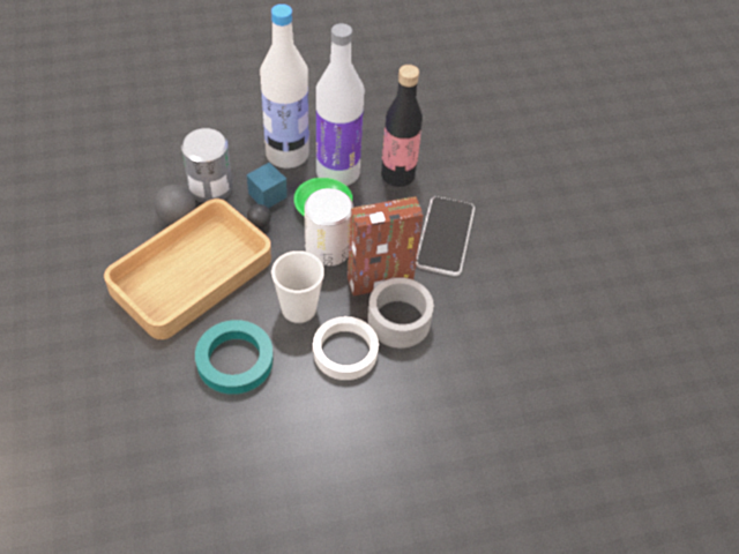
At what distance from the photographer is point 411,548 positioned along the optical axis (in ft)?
3.77

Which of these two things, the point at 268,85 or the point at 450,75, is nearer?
the point at 268,85

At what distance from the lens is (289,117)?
1.44 m

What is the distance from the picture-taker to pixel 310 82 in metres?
1.67

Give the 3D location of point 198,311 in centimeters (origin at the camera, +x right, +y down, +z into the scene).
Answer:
(-26.1, 5.2, 133.6)

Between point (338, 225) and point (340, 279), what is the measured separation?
0.11 m

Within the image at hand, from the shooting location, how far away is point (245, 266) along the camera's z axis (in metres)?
1.36

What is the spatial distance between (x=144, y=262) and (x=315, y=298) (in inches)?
11.72

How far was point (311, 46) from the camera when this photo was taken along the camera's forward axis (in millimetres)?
1735

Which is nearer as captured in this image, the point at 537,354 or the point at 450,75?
the point at 537,354

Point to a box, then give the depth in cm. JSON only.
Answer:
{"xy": [383, 242], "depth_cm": 129.3}

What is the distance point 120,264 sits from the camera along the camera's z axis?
1356 millimetres

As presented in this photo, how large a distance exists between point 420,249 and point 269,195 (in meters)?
0.27

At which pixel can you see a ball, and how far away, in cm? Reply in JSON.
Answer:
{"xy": [259, 216], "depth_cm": 142.6}

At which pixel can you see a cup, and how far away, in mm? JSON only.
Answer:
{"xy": [298, 278], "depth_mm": 1348}

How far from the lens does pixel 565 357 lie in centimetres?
133.5

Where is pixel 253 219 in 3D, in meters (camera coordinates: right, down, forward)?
(-0.189, -0.093, 1.428)

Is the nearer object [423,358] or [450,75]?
[423,358]

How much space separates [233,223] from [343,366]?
332mm

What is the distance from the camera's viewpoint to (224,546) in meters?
1.14
